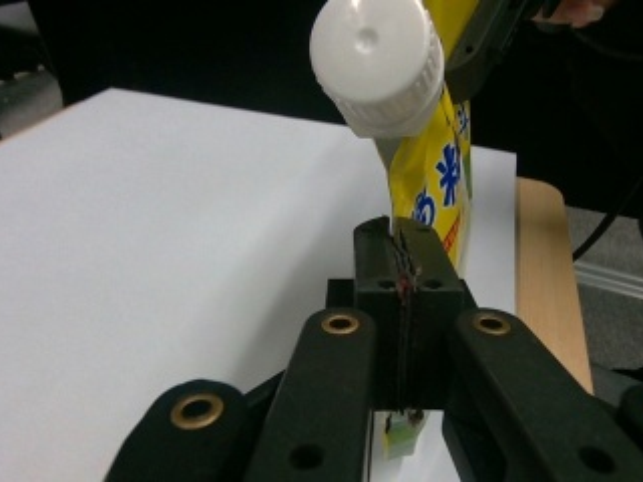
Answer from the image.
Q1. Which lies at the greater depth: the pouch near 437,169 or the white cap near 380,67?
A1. The pouch lies farther out.

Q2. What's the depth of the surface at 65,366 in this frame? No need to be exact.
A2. Estimated at 0.26 m.

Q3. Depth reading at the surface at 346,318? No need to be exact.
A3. Around 0.08 m.

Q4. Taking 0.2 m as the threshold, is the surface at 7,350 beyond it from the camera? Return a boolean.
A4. True

